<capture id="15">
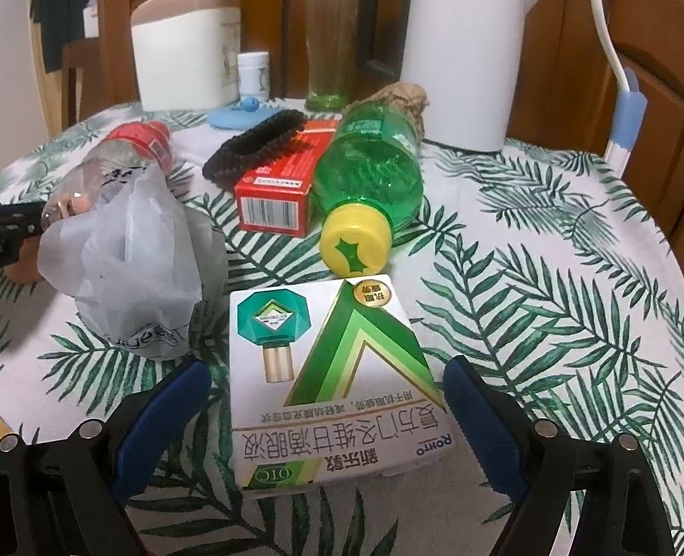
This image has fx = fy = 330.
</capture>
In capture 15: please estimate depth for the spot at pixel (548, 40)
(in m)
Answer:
0.287
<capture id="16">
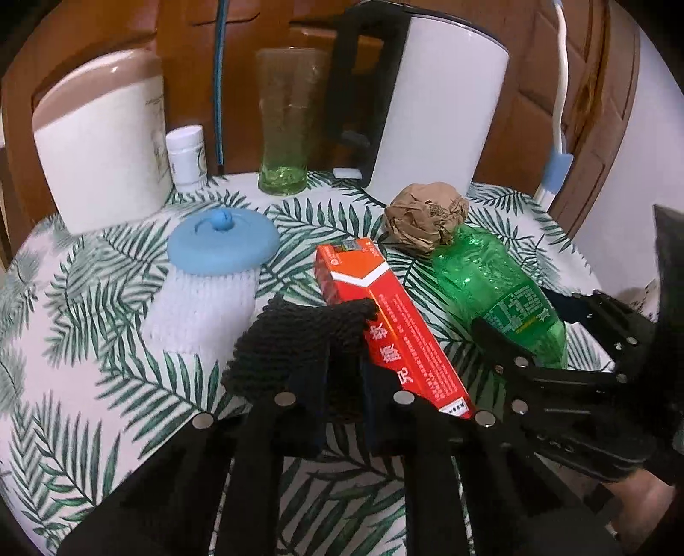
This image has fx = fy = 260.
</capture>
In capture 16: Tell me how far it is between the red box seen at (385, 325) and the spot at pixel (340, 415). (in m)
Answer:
0.052
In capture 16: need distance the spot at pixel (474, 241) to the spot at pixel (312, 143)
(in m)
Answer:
0.189
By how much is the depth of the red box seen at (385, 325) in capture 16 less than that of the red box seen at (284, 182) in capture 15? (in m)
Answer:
0.038
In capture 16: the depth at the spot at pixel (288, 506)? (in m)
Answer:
0.090
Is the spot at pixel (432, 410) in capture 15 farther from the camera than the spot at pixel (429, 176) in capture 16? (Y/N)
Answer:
N
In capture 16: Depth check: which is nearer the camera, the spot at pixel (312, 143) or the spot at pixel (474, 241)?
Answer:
spot at pixel (474, 241)
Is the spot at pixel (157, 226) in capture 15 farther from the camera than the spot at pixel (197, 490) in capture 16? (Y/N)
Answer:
Y
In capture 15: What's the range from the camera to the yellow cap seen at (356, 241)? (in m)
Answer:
0.127
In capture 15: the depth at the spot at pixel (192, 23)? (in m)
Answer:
0.290
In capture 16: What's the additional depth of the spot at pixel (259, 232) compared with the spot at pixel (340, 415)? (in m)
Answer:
0.085
